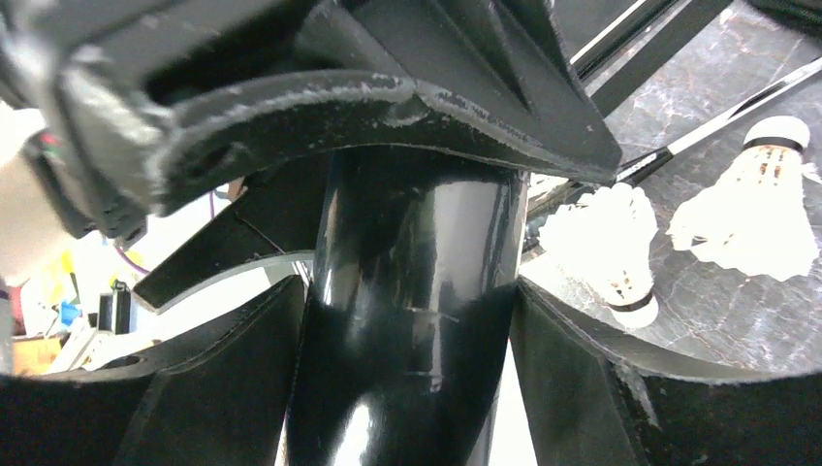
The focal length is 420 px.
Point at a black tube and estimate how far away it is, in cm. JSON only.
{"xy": [406, 322], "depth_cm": 10.6}
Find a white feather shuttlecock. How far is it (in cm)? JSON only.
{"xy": [597, 233], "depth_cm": 25.5}
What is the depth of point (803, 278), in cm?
23.2
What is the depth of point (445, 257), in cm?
10.7
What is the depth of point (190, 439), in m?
0.072
